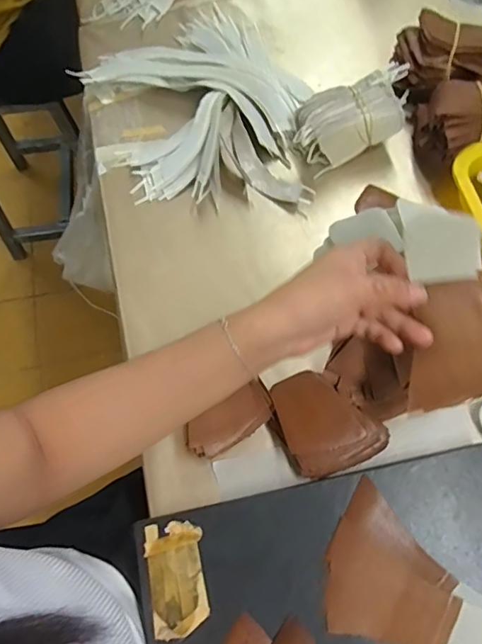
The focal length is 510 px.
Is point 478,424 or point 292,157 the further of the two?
point 292,157

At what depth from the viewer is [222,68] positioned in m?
0.602

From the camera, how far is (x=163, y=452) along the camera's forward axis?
46.0cm

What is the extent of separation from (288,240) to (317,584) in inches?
12.95

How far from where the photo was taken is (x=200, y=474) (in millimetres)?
448

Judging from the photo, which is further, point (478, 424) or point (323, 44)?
point (323, 44)

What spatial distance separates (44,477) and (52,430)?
0.035 metres

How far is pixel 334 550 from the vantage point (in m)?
0.395

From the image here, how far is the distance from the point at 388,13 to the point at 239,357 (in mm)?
540

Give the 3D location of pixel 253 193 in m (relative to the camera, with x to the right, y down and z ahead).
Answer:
(0.014, -0.138, 0.562)

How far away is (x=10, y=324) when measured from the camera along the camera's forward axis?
1370 mm

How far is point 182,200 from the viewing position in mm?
570

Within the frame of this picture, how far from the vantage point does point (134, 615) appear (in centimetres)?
39.9

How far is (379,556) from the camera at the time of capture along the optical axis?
1.279ft

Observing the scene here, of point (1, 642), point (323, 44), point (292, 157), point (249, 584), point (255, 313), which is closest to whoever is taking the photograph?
point (1, 642)

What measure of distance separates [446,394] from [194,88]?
438mm

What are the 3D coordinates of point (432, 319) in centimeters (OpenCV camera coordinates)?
(14.3, -0.1, 38.1)

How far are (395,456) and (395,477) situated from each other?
0.024m

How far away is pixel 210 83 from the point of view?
0.590 metres

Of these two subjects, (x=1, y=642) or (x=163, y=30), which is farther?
(x=163, y=30)

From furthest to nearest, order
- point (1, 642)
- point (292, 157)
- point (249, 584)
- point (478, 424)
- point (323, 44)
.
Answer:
point (323, 44) → point (292, 157) → point (478, 424) → point (249, 584) → point (1, 642)

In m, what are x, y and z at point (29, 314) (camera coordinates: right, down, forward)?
(-0.549, -0.018, 1.353)
